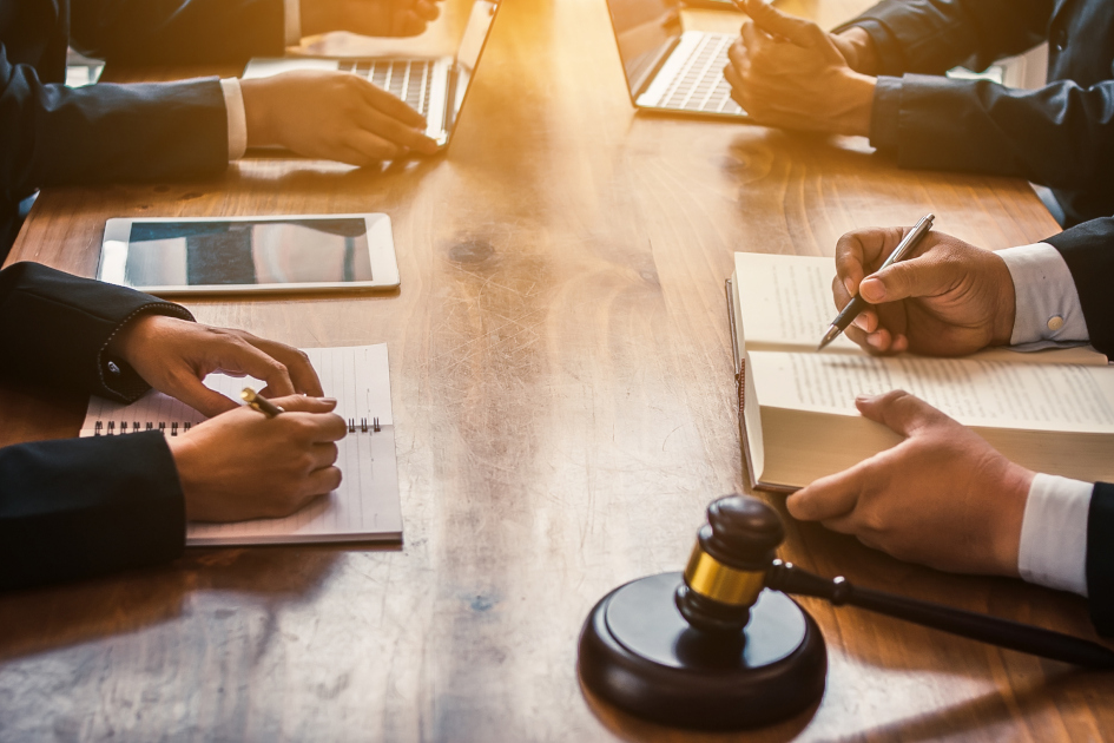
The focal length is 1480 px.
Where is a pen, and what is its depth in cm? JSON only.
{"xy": [863, 303], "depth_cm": 95.9}
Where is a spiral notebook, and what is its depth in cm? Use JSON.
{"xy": [355, 452], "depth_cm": 85.7}
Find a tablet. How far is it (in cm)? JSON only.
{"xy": [249, 254], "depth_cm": 106.0}
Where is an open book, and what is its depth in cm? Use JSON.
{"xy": [966, 389], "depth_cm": 91.7}
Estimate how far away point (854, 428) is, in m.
0.852
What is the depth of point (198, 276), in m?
1.025
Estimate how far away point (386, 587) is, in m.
0.769
